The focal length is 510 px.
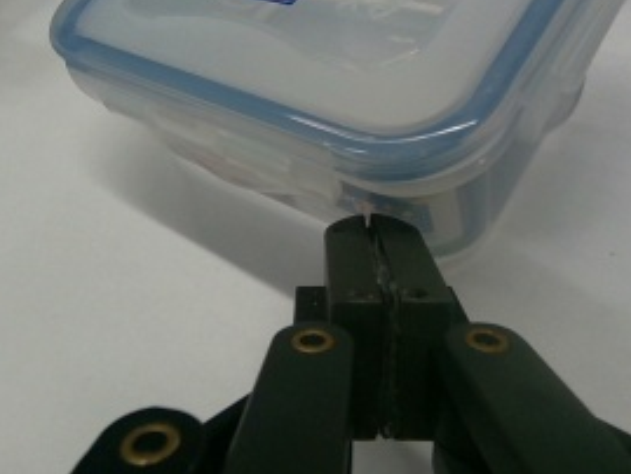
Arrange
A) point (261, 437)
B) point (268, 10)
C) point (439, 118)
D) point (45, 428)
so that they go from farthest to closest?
point (45, 428) → point (268, 10) → point (439, 118) → point (261, 437)

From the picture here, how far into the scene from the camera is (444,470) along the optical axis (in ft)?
0.232

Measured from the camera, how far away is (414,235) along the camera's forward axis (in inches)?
3.56

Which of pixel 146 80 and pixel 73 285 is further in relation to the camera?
pixel 73 285

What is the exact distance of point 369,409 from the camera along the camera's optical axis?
7.7 centimetres

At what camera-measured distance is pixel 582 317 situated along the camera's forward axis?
0.107 m

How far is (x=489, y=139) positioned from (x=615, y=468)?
0.172 feet

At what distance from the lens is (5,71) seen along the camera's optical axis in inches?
9.24

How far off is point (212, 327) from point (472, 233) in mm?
70

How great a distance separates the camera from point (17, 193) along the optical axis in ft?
0.614

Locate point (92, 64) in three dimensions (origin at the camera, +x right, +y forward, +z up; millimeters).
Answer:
(-54, 123, 42)

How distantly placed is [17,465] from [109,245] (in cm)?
6.4

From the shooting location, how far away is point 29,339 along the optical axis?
5.96 inches

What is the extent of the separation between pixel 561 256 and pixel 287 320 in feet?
0.217

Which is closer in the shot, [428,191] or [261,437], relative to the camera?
[261,437]

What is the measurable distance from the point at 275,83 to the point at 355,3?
2.5 cm

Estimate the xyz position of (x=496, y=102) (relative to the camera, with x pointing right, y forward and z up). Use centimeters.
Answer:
(3.0, 8.3, 2.2)

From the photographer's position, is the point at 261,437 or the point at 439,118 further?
the point at 439,118

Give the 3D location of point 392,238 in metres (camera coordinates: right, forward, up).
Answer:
(0.014, 0.089, 0.000)

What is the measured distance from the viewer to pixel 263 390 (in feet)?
0.199

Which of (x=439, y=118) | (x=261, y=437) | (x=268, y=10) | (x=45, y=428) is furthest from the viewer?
(x=45, y=428)

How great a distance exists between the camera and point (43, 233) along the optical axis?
17.2 cm
